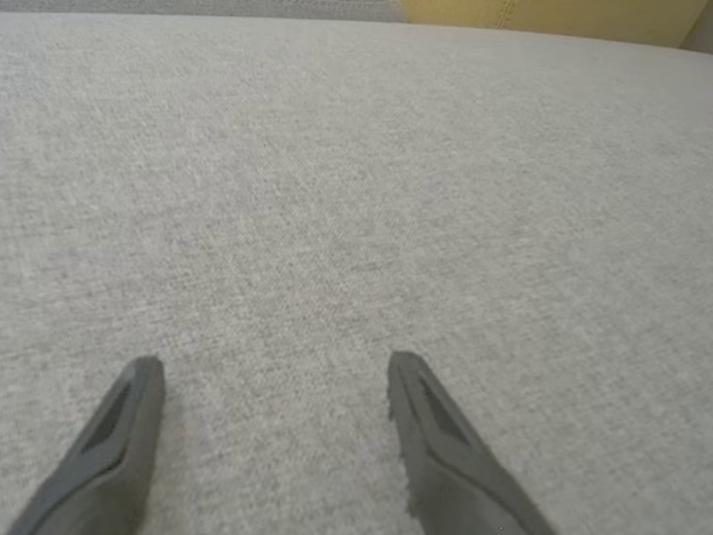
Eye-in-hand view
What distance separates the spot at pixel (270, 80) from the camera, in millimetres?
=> 210 millimetres
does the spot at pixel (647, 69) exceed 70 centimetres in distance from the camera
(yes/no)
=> no
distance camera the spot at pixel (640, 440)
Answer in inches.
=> 5 inches
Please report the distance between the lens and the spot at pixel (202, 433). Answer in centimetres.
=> 10 centimetres
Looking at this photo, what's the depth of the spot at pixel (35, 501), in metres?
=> 0.07 metres
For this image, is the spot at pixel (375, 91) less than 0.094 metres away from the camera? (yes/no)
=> no
